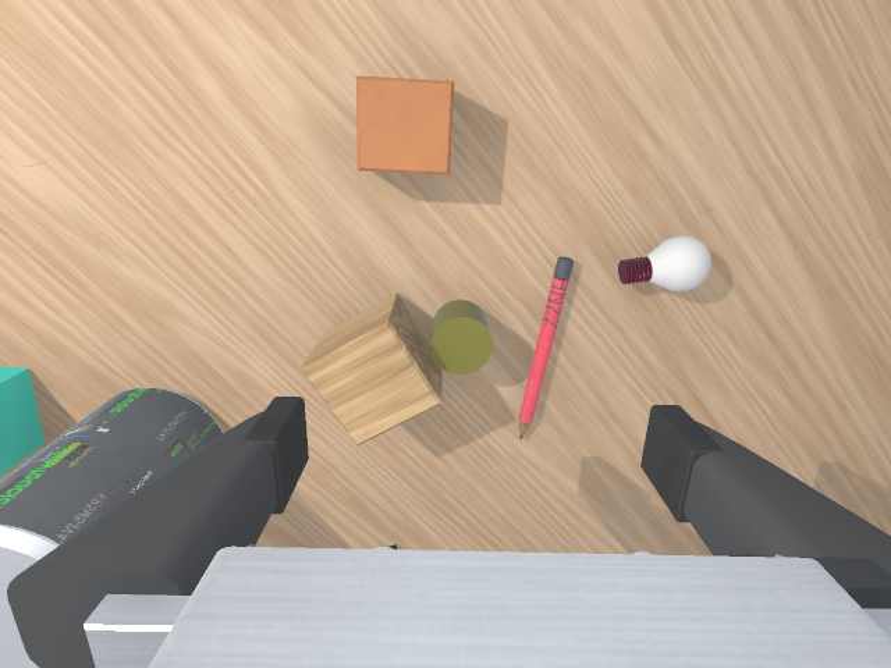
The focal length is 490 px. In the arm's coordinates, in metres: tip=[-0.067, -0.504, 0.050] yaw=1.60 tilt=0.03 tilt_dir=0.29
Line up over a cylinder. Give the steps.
Cylinder: pixel (461, 337)
Where the gripper would land: (462, 319)
Gap right in the image ≈ 0.000 m
Gap up in the image ≈ -0.009 m
Image right, in the arm's axes = (cos(yaw), sin(yaw)) = (cos(1.60), sin(1.60)) = (-0.029, 1.000)
Image up, in the arm's axes = (-sin(yaw), cos(yaw)) = (-1.000, -0.029)
Move = gap right × image right + gap up × image up = 0.000 × (-0.029, 1.000) + (-0.009) × (-1.000, -0.029) = (0.009, 0.000) m
Goal = tip + move = (-0.067, -0.504) + (0.009, 0.000) = (-0.058, -0.504) m
Distance to move = √(0.009² + 0.000²) = 0.009 m
Lined up already (within 0.02 m)? 0.009 < 0.02, so yes
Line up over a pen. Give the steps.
Pen: pixel (545, 341)
Where the gripper would land: (462, 319)
Gap right in the image ≈ 0.043 m
Gap up in the image ≈ -0.018 m
Image right, in the arm's axes = (cos(yaw), sin(yaw)) = (cos(1.60), sin(1.60)) = (-0.029, 1.000)
Image up, in the arm's axes = (-sin(yaw), cos(yaw)) = (-1.000, -0.029)
Move = gap right × image right + gap up × image up = 0.043 × (-0.029, 1.000) + (-0.018) × (-1.000, -0.029) = (0.017, 0.044) m
Goal = tip + move = (-0.067, -0.504) + (0.017, 0.044) = (-0.050, -0.460) m
Distance to move = √(0.017² + 0.044²) = 0.047 m
Lined up already (within 0.02 m)? 0.047 ≥ 0.02, so no
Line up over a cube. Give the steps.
Cube: pixel (375, 370)
Where the gripper would land: (462, 319)
Gap right in the image ≈ -0.038 m
Gap up in the image ≈ -0.018 m
Image right, in the arm's axes = (cos(yaw), sin(yaw)) = (cos(1.60), sin(1.60)) = (-0.029, 1.000)
Image up, in the arm's axes = (-sin(yaw), cos(yaw)) = (-1.000, -0.029)
Move = gap right × image right + gap up × image up = -0.038 × (-0.029, 1.000) + (-0.018) × (-1.000, -0.029) = (0.019, -0.037) m
Goal = tip + move = (-0.067, -0.504) + (0.019, -0.037) = (-0.048, -0.541) m
Distance to move = √(0.019² + (-0.037)²) = 0.042 m
Lined up already (within 0.02 m)? 0.042 ≥ 0.02, so no
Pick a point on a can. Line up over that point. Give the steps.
Can: pixel (89, 482)
Where the gripper would land: (462, 319)
Gap right in the image ≈ -0.148 m
Gap up in the image ≈ -0.054 m
Image right, in the arm's axes = (cos(yaw), sin(yaw)) = (cos(1.60), sin(1.60)) = (-0.029, 1.000)
Image up, in the arm's axes = (-sin(yaw), cos(yaw)) = (-1.000, -0.029)
Move = gap right × image right + gap up × image up = -0.148 × (-0.029, 1.000) + (-0.054) × (-1.000, -0.029) = (0.058, -0.146) m
Goal = tip + move = (-0.067, -0.504) + (0.058, -0.146) = (-0.009, -0.650) m
Distance to move = √(0.058² + (-0.146)²) = 0.157 m
Lined up already (within 0.02 m)? 0.157 ≥ 0.02, so no
